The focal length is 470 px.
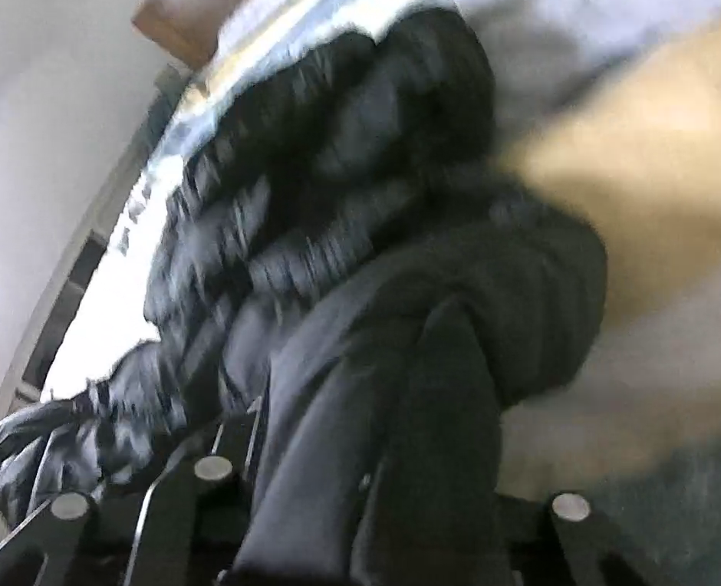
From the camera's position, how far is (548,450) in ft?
0.691

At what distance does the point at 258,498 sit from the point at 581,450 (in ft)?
0.579

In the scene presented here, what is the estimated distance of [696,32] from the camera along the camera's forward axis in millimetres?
232

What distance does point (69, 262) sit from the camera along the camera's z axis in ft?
5.704

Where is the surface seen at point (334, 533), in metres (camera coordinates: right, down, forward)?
(-0.003, 0.037, 0.066)

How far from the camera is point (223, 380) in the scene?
330 mm

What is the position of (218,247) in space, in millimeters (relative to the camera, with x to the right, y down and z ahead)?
(-123, -39, 399)

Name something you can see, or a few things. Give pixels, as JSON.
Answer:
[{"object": "black jacket", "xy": [403, 367]}]

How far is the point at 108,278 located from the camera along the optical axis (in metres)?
1.077

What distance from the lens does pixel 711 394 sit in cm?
16.4

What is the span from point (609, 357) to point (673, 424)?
0.051 m

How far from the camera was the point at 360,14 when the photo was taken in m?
0.820

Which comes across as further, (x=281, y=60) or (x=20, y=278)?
(x=20, y=278)

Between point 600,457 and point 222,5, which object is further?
point 222,5

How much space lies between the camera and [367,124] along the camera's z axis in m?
0.347

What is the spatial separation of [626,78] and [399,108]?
17.2 centimetres

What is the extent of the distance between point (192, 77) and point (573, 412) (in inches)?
90.30
